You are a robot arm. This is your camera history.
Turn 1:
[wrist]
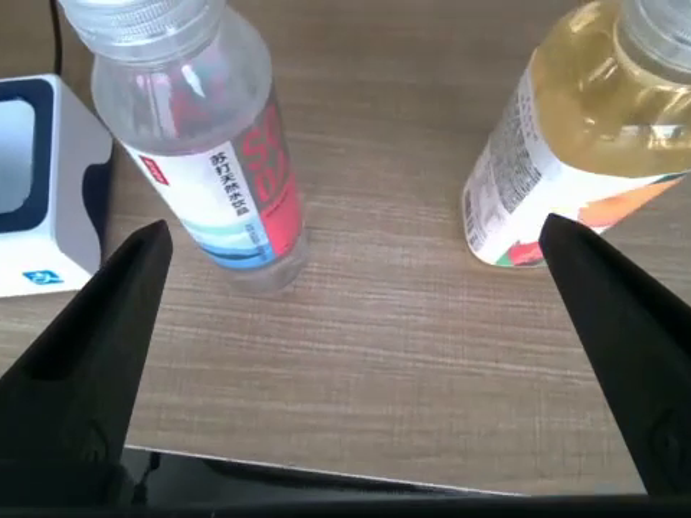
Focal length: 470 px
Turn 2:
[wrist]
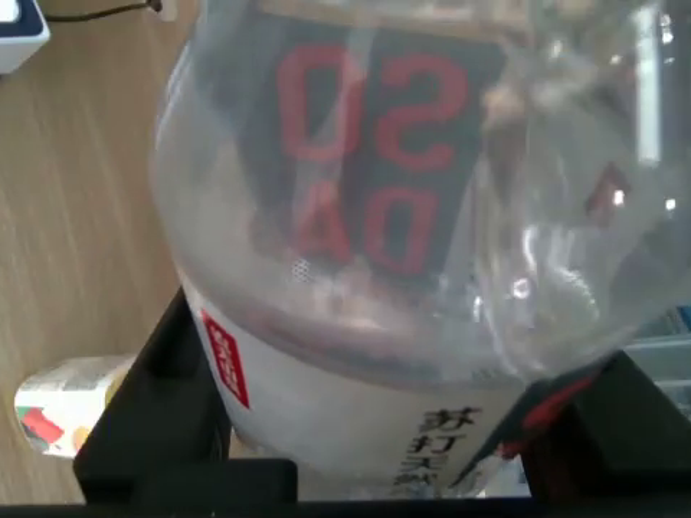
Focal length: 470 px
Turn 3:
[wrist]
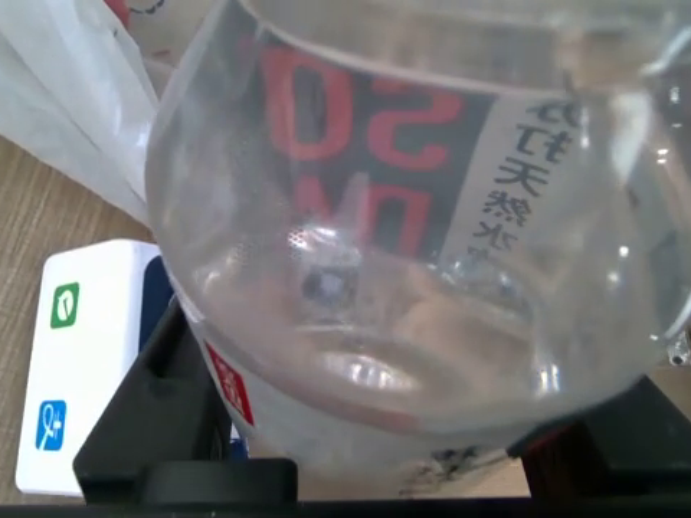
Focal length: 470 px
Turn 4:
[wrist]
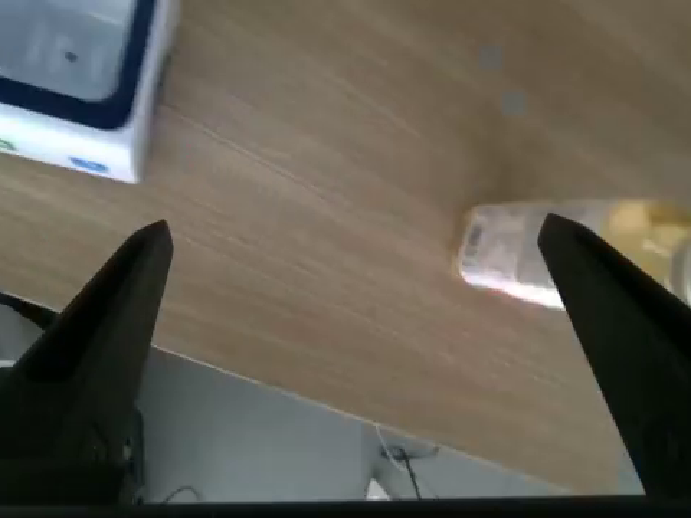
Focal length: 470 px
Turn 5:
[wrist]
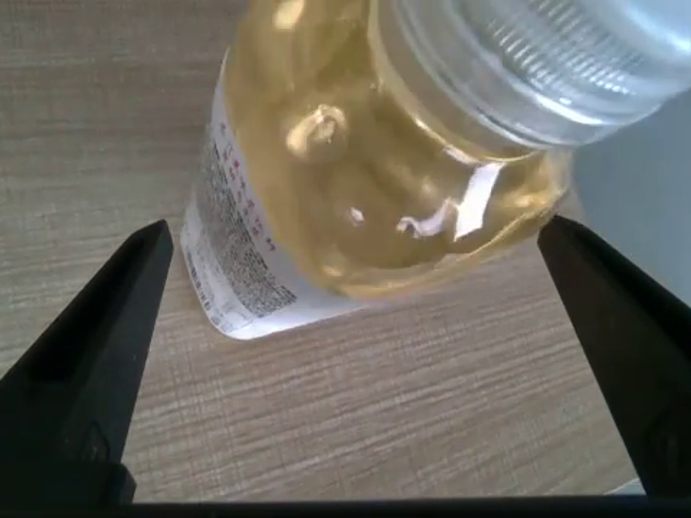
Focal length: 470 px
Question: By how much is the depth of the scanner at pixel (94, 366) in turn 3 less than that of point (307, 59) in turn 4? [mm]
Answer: 154 millimeters

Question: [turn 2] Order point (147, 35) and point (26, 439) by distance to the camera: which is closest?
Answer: point (26, 439)

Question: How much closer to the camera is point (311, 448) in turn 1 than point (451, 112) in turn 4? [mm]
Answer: 120 millimeters

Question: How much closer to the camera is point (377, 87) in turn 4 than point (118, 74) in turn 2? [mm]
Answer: 113 millimeters

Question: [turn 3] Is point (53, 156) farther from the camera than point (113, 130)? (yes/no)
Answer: yes

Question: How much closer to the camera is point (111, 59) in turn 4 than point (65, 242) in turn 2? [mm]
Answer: 160 millimeters

